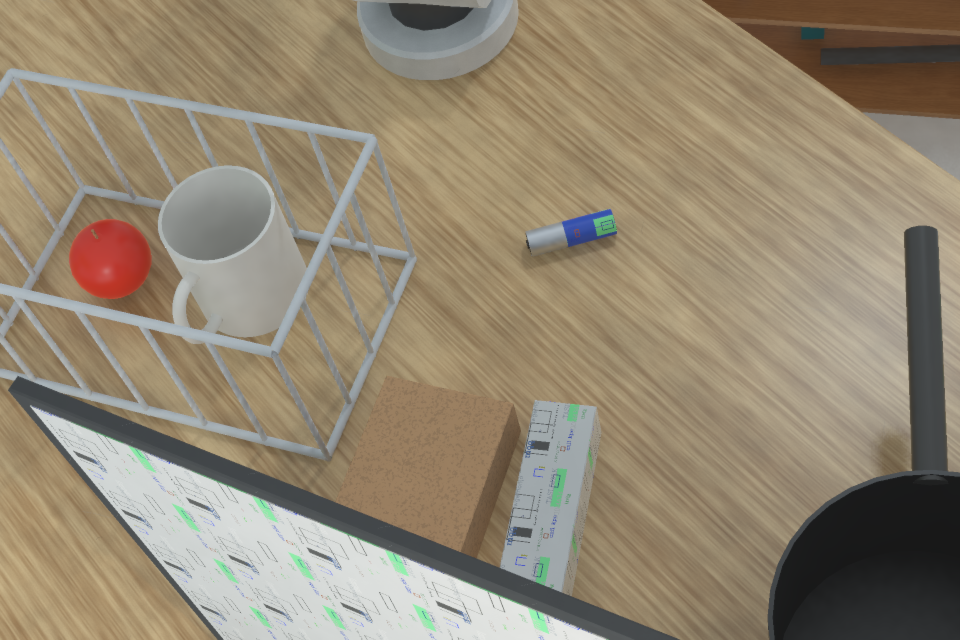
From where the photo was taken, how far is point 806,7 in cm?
210.0

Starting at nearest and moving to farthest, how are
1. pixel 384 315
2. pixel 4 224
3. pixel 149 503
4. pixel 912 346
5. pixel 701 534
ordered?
pixel 149 503 < pixel 912 346 < pixel 701 534 < pixel 384 315 < pixel 4 224

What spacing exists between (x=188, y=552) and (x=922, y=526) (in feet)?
1.614

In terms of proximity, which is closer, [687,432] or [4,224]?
[687,432]

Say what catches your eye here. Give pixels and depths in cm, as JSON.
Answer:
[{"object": "mug", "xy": [222, 229], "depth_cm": 123.7}]

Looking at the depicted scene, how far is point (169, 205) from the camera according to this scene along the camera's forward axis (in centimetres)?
117.2

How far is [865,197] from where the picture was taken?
1199 mm

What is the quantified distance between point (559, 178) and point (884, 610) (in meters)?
0.440

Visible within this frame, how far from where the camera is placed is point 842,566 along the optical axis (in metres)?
1.036

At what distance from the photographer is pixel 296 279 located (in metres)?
1.207

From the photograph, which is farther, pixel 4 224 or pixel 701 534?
pixel 4 224

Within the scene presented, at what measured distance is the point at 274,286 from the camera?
3.877 feet

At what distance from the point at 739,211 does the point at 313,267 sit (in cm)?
36.2

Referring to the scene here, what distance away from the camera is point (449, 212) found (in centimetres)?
125.5

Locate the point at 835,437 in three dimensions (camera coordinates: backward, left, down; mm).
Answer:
(-1095, -254, 84)

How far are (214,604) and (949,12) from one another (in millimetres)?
1535

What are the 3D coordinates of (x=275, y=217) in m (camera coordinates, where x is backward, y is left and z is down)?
(-1.151, 0.154, -0.077)

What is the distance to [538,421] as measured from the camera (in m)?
1.092
